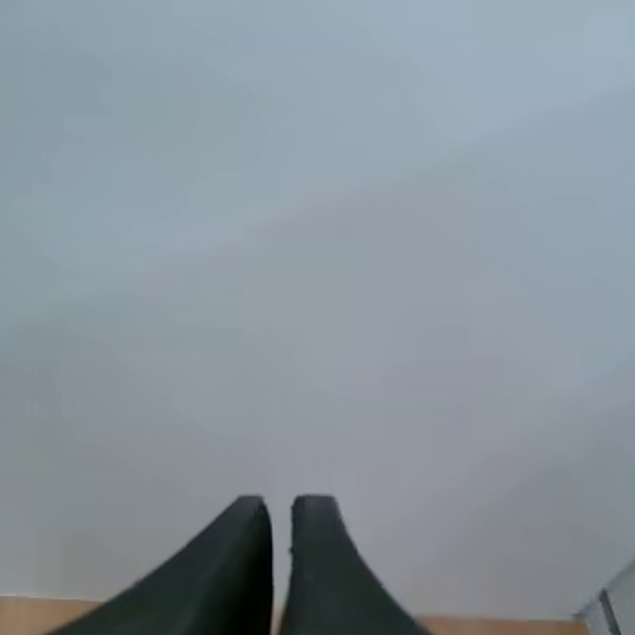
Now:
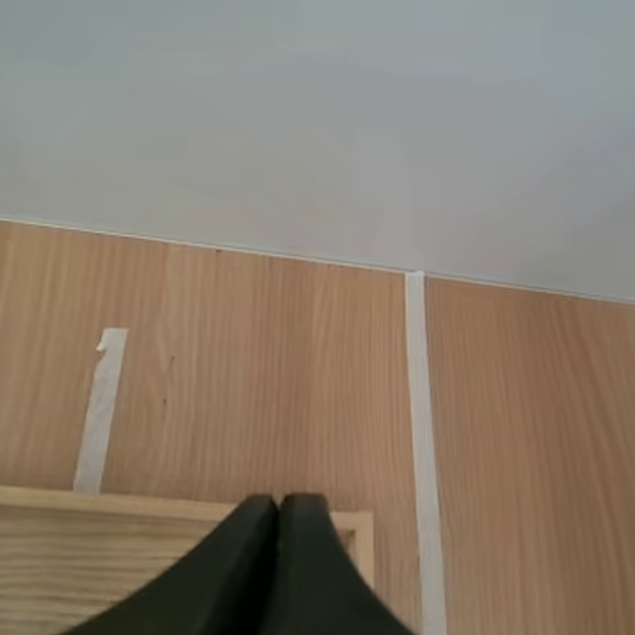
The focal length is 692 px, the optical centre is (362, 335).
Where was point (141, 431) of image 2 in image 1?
out of view
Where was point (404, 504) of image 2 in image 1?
out of view
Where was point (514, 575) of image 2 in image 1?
out of view
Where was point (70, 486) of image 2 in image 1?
out of view
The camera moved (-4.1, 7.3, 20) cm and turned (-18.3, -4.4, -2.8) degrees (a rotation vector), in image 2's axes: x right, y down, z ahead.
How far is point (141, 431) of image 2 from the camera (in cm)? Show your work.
Match in image 1: out of view, so can't triangulate
Depth ≈ 33.7 cm
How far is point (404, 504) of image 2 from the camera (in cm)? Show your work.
Match in image 1: out of view, so can't triangulate
Depth ≈ 35.1 cm
